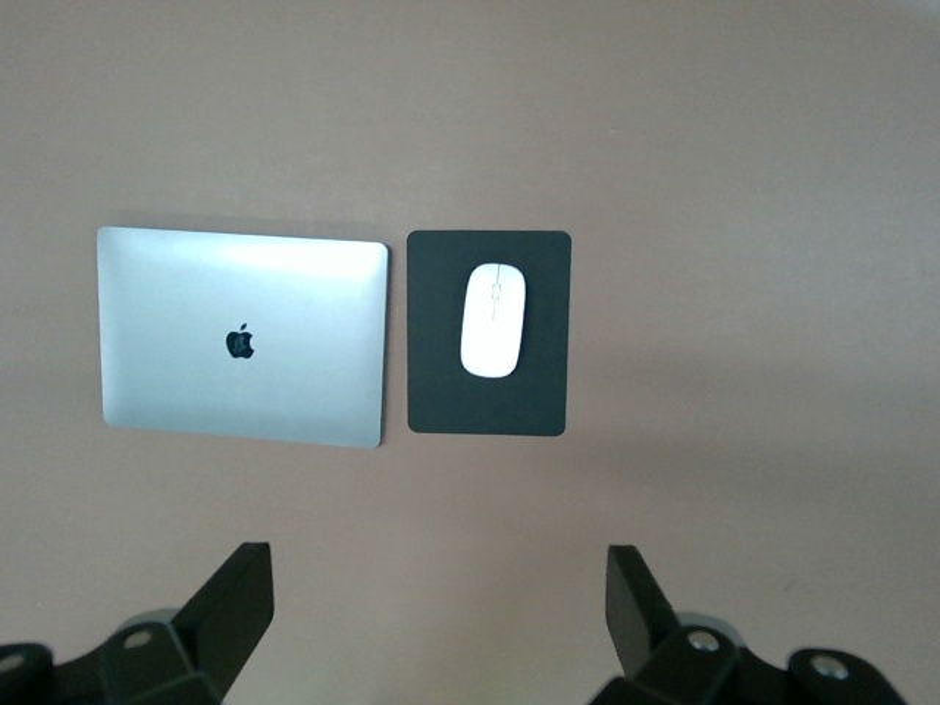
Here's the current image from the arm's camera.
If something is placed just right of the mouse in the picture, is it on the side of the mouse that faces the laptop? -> no
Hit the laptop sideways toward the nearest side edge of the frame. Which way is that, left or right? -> left
